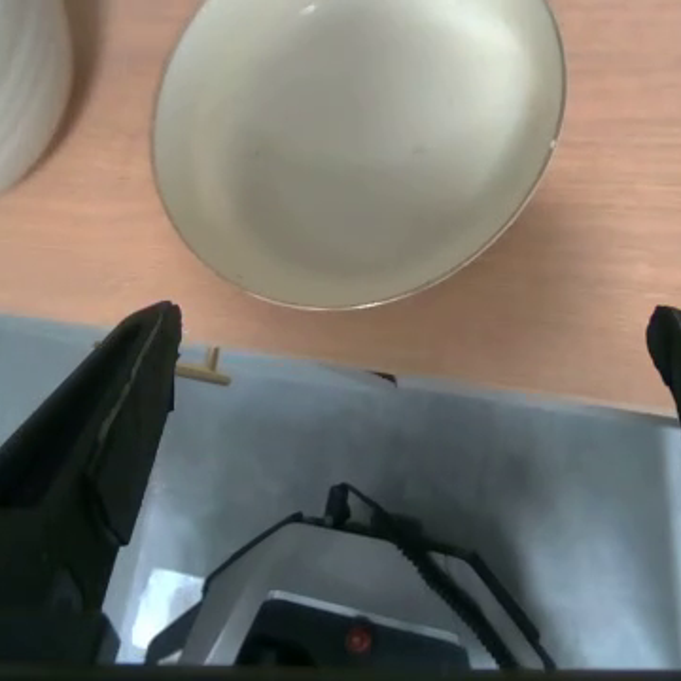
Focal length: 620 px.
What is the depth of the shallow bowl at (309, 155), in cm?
22.5
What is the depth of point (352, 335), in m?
0.22
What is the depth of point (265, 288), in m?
0.22
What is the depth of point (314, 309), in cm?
21.4
